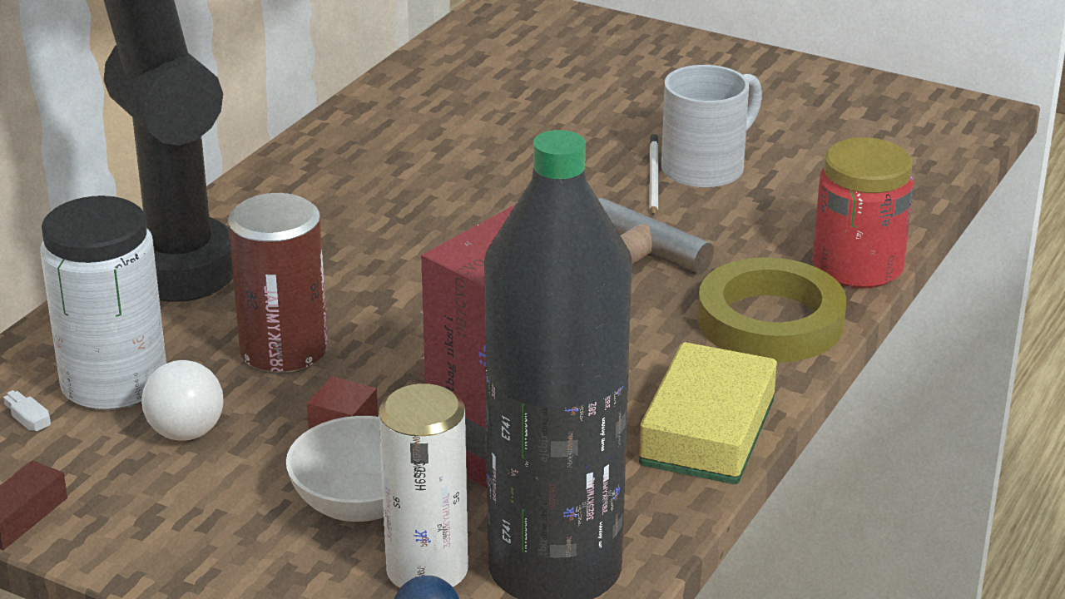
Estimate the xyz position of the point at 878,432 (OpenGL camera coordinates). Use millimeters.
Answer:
(365, -140, -2179)

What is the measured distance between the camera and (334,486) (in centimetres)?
141.5

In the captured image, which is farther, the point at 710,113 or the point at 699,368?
the point at 710,113

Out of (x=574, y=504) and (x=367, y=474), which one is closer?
(x=574, y=504)

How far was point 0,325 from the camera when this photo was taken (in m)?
1.767

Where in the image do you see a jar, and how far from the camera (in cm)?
(102, 300), 144.1 cm

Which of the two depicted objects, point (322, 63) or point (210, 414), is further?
point (322, 63)

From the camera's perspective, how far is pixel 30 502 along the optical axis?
137.4 centimetres

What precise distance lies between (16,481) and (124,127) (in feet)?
1.758

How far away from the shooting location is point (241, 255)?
1.487 m

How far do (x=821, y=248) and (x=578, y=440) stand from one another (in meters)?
0.456

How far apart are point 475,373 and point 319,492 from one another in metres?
0.139

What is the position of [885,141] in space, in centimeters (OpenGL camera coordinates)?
(27.9, 12.5, -163.2)

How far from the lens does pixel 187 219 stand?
5.256ft

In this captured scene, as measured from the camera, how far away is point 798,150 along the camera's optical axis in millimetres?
1836

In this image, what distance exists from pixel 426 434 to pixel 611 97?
735mm

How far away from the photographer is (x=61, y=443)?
1464mm

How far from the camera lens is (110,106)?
5.980 feet

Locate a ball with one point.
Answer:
(182,400)
